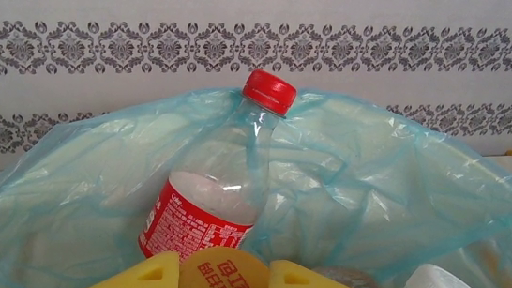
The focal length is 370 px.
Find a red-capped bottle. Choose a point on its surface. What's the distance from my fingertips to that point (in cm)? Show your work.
Where the fingertips would meet: at (223, 280), depth ≈ 9.4 cm
Red-capped bottle: at (211, 201), depth ≈ 21.4 cm
Ahead = object depth − fingertip depth = 21.4 − 9.4 = 12.0 cm
Right of the fingertips ≈ -0.6 cm
Down from the fingertips ≈ -0.2 cm
Total distance = √(ahead² + right² + down²) = √(12.0² + (-0.6)² + (-0.2)²) = 12.0 cm
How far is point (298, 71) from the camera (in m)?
0.527
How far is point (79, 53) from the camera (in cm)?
46.0
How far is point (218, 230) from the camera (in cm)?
20.8
